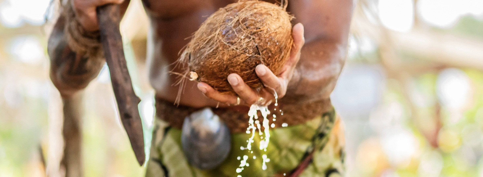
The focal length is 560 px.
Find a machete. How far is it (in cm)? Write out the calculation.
Location: (121, 76)
Edge pixels: (104, 5), (141, 165)
Size in pixels = √((141 - 104)² + (165 - 5)²) = 164 px
True size ≈ 24.9 cm
Depth = focal length × true size / size in pixels = 560 × 24.9 / 164 = 85.0 cm
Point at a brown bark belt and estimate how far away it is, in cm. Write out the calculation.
Location: (243, 117)
Edge pixels: (157, 114), (331, 107)
Size in pixels = √((331 - 157)² + (114 - 107)²) = 174 px
True size ≈ 34.5 cm
Depth = focal length × true size / size in pixels = 560 × 34.5 / 174 = 111.0 cm
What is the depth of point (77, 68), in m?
1.11
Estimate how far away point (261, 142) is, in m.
1.10
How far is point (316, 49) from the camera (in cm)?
103.2
